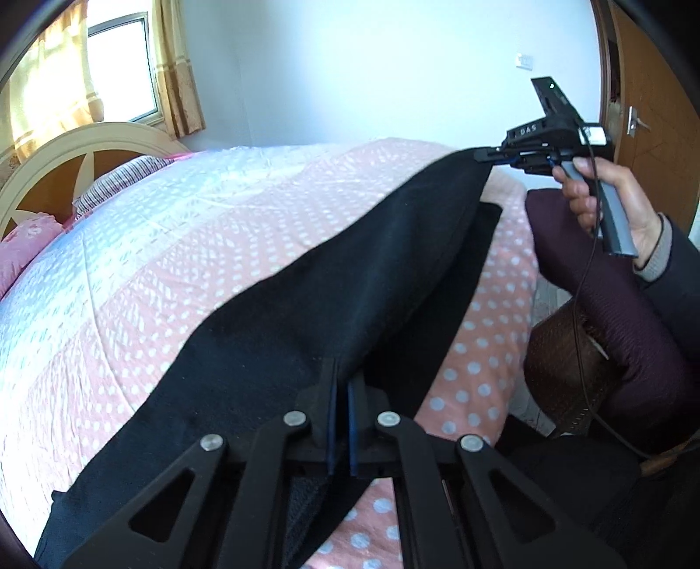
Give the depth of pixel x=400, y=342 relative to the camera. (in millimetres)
About 161 mm from the camera.
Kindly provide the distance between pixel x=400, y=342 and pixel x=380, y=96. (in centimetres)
144.1 cm
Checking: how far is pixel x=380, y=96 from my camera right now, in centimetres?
It's about 109.7 cm away.
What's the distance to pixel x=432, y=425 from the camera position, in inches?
It's 5.5 in away.
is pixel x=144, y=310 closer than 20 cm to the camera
No.
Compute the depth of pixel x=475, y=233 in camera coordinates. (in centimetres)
That's 26.5 cm.
